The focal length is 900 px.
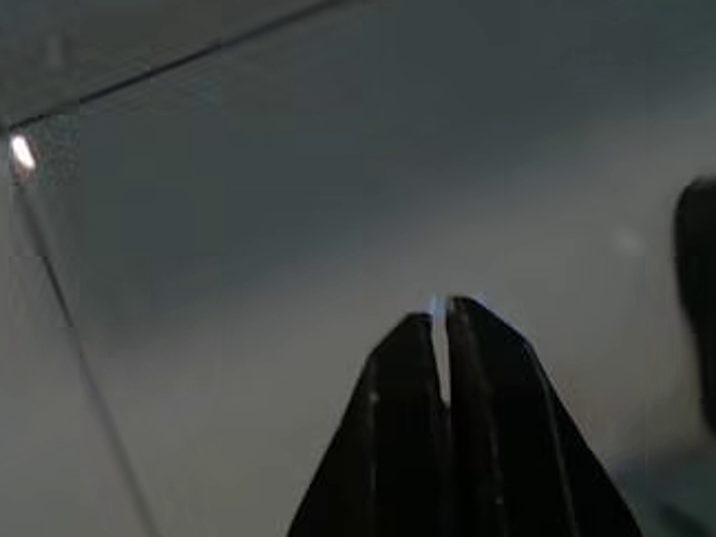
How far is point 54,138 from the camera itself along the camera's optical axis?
0.679 meters

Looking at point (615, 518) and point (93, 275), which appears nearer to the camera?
point (615, 518)

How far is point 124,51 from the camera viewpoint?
67.7 cm

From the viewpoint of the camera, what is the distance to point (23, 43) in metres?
0.676

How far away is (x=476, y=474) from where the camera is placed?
0.079 meters

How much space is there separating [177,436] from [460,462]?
628 mm

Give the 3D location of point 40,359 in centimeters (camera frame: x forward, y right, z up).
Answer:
(68.2, -23.7, -6.7)

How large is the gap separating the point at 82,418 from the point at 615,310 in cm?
40.5

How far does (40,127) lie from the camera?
678 mm

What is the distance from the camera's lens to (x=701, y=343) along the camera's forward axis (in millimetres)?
670

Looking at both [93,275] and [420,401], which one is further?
[93,275]

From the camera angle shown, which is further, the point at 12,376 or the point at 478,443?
the point at 12,376

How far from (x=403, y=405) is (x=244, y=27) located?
62.8cm

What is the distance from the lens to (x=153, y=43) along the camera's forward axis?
677 mm

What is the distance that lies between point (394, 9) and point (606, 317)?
281mm

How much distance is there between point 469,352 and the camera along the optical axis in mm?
97

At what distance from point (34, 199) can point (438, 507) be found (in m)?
0.656

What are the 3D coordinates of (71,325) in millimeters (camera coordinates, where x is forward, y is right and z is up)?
(681, -214, -42)

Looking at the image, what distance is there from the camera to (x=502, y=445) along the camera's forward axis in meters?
0.081

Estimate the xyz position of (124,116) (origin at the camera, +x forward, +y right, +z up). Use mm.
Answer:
(678, -176, 116)

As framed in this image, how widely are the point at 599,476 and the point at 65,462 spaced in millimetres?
658
